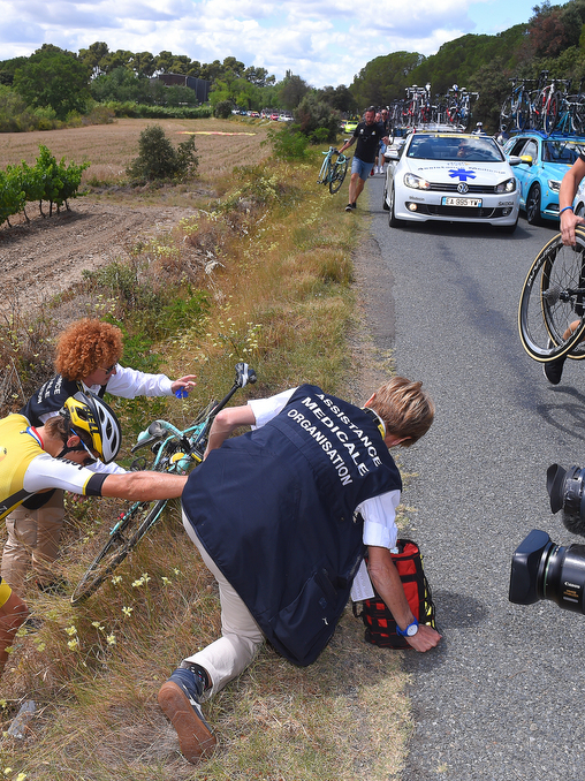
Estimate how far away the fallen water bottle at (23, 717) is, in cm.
325.7
